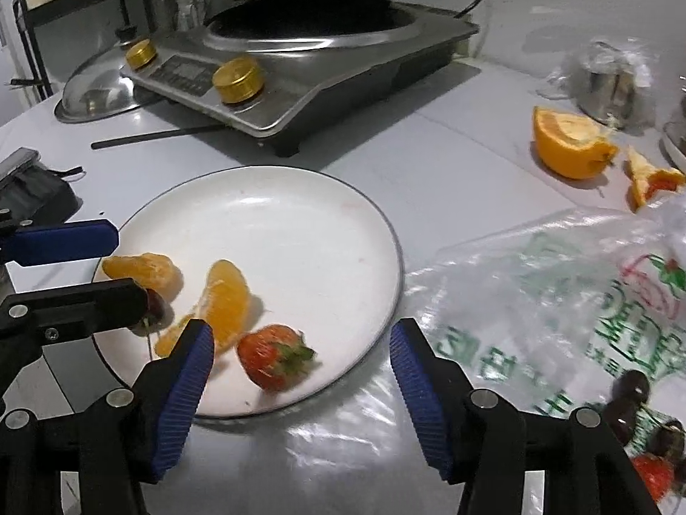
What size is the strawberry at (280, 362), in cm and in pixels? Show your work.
Real size ≈ 2.9 cm
Edge pixels: (257, 330), (293, 381)
Apparent size = √((293 - 257)² + (381 - 330)²) = 62 px
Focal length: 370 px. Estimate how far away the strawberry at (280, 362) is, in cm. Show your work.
Depth = focal length × real size / apparent size = 370 × 2.9 / 62 = 17.3 cm
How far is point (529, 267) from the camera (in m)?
0.175
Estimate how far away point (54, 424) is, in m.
0.062
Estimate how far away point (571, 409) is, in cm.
14.8
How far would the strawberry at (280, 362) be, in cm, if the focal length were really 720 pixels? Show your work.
Depth = focal length × real size / apparent size = 720 × 2.9 / 62 = 33.7 cm
